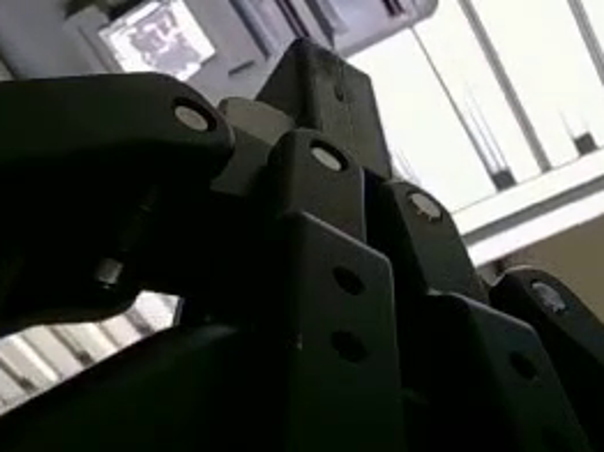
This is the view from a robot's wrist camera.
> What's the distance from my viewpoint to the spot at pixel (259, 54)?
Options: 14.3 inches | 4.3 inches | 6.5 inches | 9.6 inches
14.3 inches
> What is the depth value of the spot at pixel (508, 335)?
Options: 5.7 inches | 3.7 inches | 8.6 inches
3.7 inches
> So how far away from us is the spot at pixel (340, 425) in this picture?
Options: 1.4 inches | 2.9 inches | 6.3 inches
2.9 inches
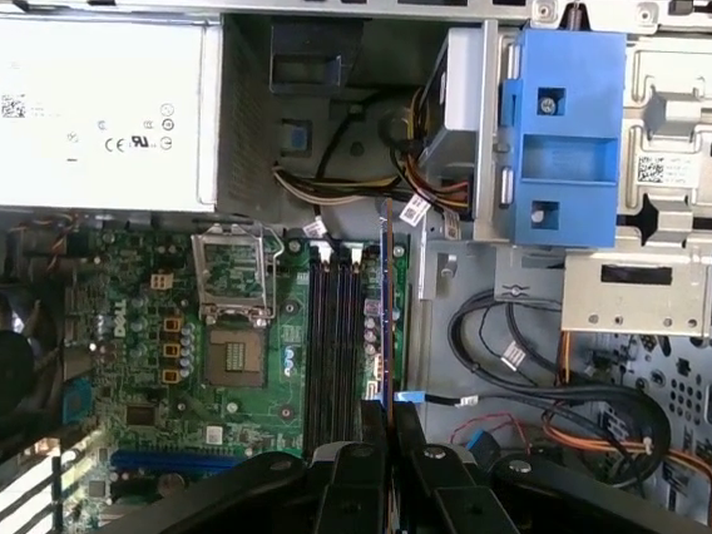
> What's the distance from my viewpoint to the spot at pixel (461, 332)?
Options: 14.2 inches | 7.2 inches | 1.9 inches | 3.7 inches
14.2 inches
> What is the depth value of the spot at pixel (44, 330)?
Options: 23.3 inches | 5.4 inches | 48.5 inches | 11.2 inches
11.2 inches
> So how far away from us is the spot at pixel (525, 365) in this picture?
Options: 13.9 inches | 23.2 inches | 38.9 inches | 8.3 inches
13.9 inches
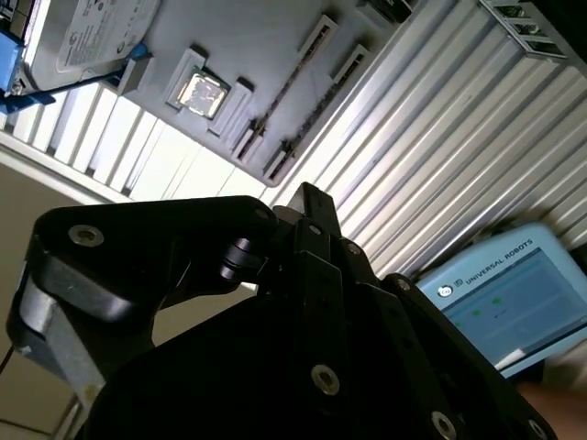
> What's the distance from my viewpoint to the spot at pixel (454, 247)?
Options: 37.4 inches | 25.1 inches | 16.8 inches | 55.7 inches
16.8 inches
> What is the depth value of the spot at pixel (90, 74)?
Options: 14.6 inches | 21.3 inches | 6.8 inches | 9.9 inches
9.9 inches
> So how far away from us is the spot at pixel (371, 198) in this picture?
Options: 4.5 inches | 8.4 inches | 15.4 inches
15.4 inches
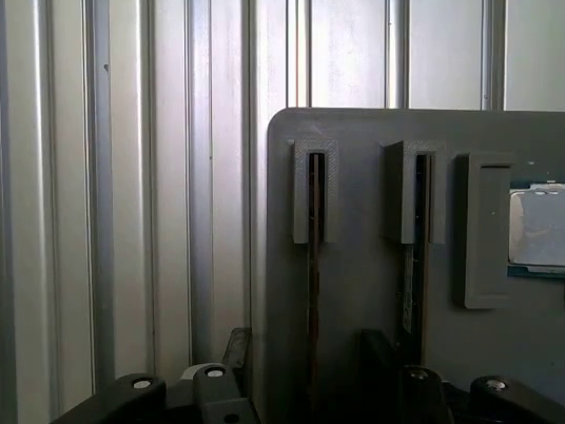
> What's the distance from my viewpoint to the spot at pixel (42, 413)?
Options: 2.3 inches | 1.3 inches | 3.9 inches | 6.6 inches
6.6 inches
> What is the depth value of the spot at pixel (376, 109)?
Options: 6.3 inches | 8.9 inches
6.3 inches
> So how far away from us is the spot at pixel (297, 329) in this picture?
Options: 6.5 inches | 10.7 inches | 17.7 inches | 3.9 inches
6.5 inches
